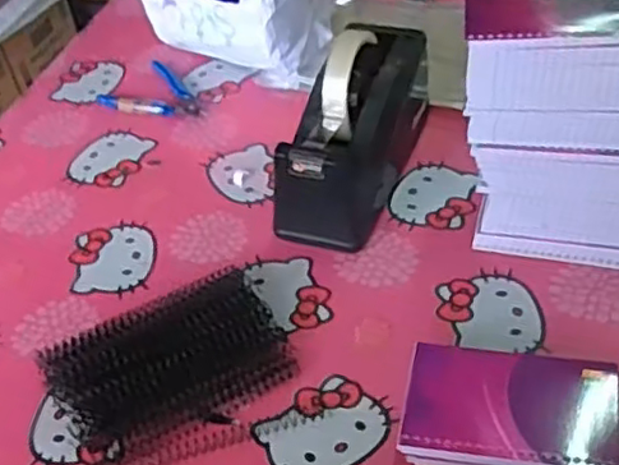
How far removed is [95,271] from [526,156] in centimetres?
36.4

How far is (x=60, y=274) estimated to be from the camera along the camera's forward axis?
67.2 cm

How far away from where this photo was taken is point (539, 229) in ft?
1.993

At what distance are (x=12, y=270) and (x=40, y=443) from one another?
0.640 ft

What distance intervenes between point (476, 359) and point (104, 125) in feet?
1.595

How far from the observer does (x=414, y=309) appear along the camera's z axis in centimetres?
59.2

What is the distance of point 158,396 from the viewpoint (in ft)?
1.777

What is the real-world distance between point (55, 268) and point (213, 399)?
8.54 inches

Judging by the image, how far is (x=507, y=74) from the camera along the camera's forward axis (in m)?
0.545

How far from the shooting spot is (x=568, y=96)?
54.5 centimetres

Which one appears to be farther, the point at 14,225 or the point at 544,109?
the point at 14,225

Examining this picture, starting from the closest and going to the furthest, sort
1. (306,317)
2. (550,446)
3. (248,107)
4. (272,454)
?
(550,446), (272,454), (306,317), (248,107)

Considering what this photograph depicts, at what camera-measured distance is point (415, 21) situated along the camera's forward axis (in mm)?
892

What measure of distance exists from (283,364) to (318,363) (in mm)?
25

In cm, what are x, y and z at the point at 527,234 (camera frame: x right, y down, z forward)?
(17.2, 0.2, 61.1)

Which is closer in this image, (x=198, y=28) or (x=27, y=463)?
(x=27, y=463)

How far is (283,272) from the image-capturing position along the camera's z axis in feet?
2.095

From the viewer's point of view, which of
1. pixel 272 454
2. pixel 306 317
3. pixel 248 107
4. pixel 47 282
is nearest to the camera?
pixel 272 454

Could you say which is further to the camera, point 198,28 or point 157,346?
point 198,28

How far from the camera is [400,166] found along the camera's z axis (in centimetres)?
71.6

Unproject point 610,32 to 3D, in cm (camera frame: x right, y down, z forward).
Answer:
(19.9, -13.1, 52.1)

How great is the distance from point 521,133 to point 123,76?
506mm

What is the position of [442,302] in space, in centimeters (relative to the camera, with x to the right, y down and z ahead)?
(10.2, 5.3, 59.4)
